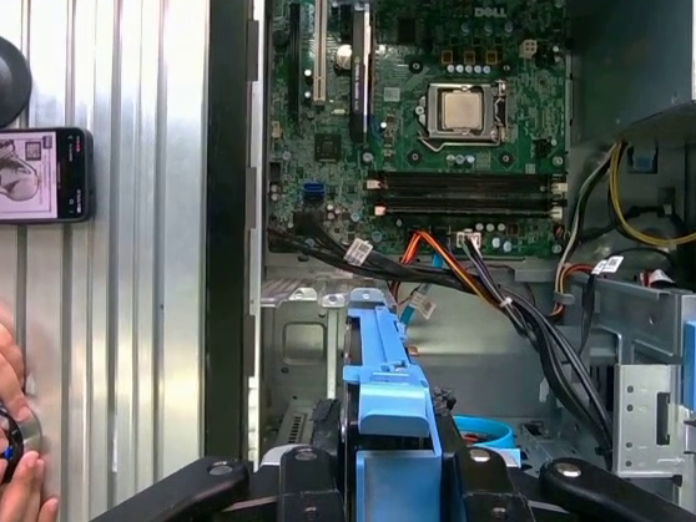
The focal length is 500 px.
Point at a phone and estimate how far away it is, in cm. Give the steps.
Location: (24, 176)
Opposite edges: (21, 128), (24, 223)
Span in pixels = sqrt((24 - 21)**2 + (223 - 128)**2) = 95 px
Actual span ~ 7.9 cm
Depth = focal length * actual span / span in pixels = 500 * 7.9 / 95 = 41.6 cm
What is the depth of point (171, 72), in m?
0.422
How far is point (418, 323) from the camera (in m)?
0.422
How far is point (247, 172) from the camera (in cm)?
25.0
